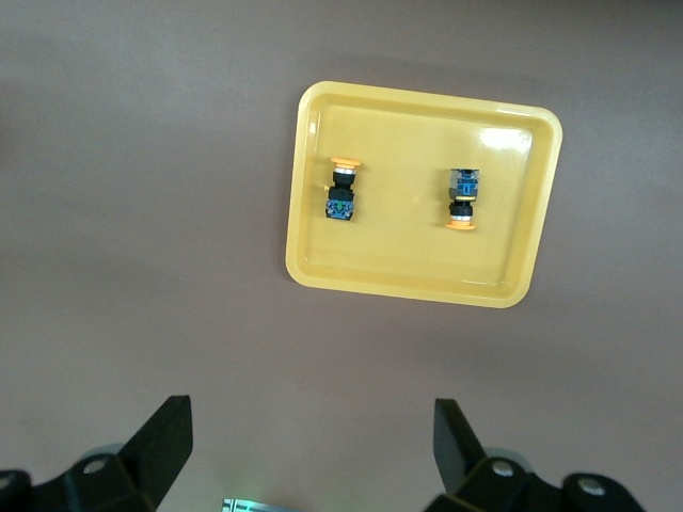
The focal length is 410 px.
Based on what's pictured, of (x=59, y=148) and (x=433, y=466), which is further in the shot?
(x=433, y=466)

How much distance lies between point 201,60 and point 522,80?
0.413 m

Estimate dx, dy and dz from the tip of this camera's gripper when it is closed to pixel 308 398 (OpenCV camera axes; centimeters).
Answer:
(-4.3, 15.4, 46.3)

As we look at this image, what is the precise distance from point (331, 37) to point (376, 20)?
0.060 meters

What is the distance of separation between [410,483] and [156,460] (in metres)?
0.636

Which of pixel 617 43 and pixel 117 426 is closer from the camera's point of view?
pixel 617 43

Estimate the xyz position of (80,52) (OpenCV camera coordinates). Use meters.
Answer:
(-0.339, -0.263, 0.525)

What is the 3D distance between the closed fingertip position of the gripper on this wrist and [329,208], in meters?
0.395

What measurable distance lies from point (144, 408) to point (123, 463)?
60.5cm

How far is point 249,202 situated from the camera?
0.564 metres

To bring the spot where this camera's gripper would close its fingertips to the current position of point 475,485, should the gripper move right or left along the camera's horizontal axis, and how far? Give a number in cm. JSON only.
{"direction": "right", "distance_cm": 4.3}

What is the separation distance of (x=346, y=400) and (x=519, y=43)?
1.789 ft

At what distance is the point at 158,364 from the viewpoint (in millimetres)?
618

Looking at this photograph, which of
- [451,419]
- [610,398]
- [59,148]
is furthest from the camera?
[610,398]

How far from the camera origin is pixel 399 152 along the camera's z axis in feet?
1.800

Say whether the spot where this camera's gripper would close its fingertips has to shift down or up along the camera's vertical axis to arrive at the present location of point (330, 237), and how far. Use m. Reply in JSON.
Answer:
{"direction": "up", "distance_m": 0.088}

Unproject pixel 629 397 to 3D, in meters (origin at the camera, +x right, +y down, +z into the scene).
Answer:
(0.431, 0.212, 0.619)

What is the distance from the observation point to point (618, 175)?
549 mm

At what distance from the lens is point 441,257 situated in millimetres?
579

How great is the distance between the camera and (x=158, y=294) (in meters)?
0.595

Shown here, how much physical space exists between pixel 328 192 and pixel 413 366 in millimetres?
284

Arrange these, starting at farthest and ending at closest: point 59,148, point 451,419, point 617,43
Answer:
point 59,148 → point 617,43 → point 451,419

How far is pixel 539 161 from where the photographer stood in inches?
21.05

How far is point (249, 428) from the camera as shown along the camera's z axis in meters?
0.640

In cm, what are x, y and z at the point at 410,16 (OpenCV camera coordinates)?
(8.2, -30.1, 51.1)

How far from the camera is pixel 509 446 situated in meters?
0.639

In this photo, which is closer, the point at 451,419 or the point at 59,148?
the point at 451,419
